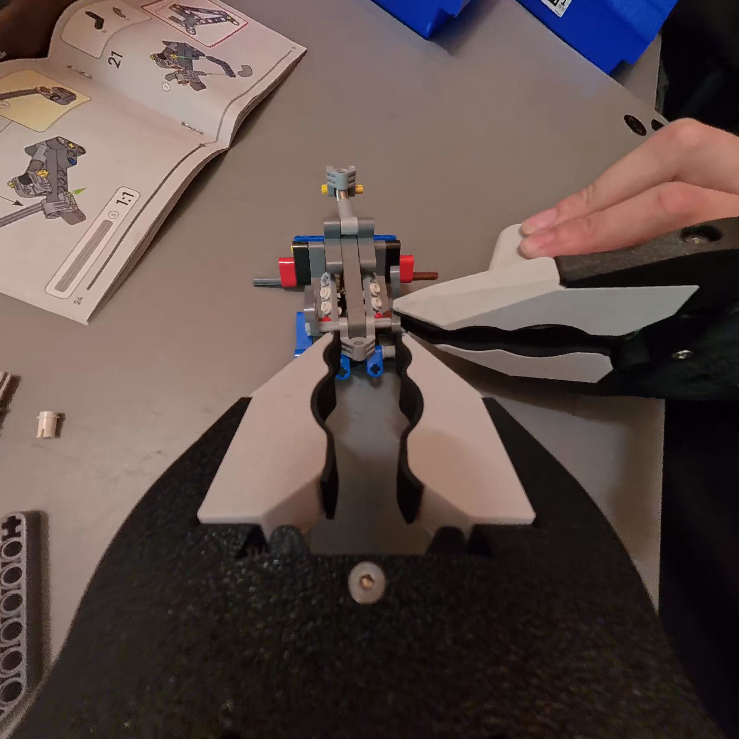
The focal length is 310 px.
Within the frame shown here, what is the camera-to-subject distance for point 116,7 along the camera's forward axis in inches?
7.45

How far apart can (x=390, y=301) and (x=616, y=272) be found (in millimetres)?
104

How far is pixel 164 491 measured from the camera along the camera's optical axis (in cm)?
6.8

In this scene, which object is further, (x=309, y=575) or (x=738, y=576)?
(x=738, y=576)

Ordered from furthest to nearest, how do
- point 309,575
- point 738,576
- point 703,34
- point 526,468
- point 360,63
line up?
point 703,34 > point 360,63 > point 738,576 > point 526,468 > point 309,575

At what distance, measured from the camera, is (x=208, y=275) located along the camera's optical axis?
164mm

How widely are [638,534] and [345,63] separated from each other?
405 mm

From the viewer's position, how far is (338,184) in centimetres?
15.0

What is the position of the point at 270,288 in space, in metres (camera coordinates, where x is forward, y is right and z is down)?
(0.172, -0.055, -0.045)

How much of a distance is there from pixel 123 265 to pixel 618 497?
304mm

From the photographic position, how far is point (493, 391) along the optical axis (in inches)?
7.58

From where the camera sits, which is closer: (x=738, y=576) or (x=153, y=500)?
(x=153, y=500)

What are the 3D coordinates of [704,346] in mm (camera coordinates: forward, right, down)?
(116, 126, -9)

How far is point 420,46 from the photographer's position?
301 mm

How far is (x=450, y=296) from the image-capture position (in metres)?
0.128

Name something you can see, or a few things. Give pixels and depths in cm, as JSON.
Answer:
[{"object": "grey table", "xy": [440, 140], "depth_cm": 26.1}, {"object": "grey holed beam", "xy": [16, 599], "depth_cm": 10.2}, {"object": "small white pin", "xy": [49, 423], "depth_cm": 12.0}, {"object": "open instruction booklet", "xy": [120, 140], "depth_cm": 16.3}]

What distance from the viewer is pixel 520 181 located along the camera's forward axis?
0.276 meters

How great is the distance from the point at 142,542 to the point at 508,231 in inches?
6.64
